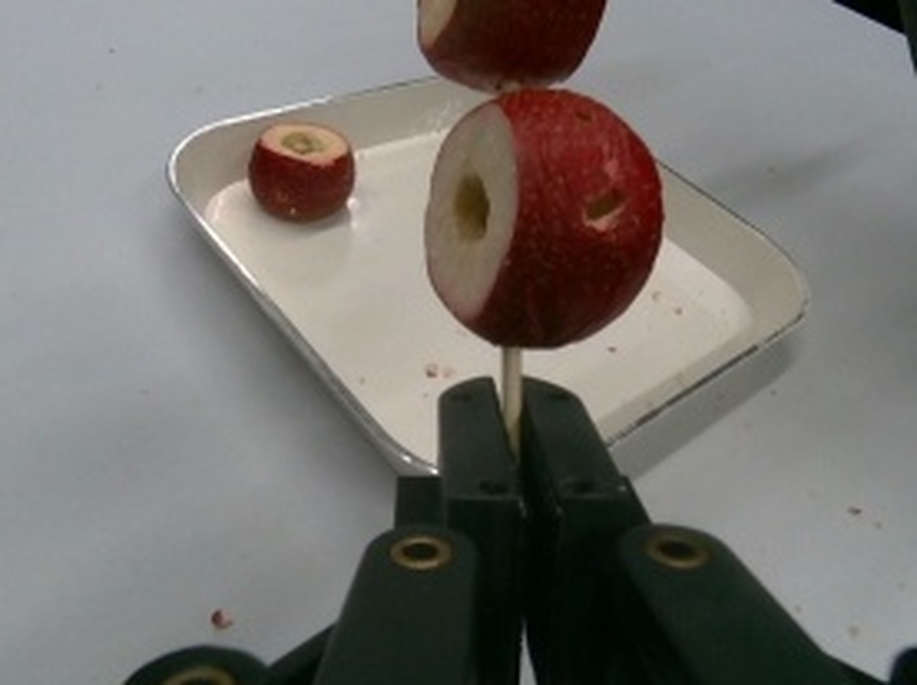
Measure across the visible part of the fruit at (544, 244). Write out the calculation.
True span ≈ 2.7 cm
Edges: (544, 91), (544, 345)
Span in pixels = 345 - 91 = 254 px
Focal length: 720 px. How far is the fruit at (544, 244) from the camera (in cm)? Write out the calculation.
Distance = focal length * true span / span in pixels = 720 * 2.7 / 254 = 7.7 cm
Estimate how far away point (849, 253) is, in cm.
26.2
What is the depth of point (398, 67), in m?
0.300
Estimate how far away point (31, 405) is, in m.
0.161
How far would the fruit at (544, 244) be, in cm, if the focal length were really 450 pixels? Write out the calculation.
Distance = focal length * true span / span in pixels = 450 * 2.7 / 254 = 4.8 cm
